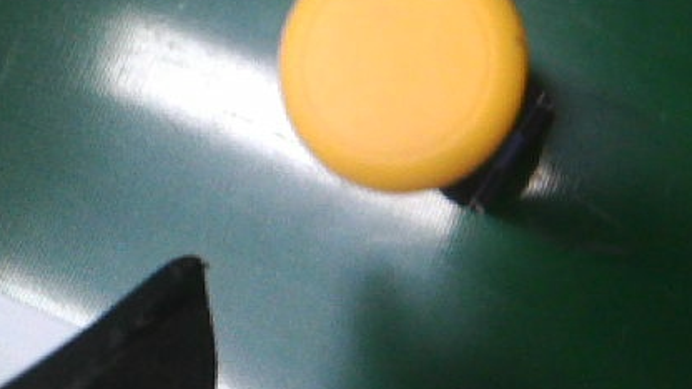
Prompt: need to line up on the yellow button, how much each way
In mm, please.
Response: left 10 millimetres; up 35 millimetres

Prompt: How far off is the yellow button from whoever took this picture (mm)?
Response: 113 millimetres

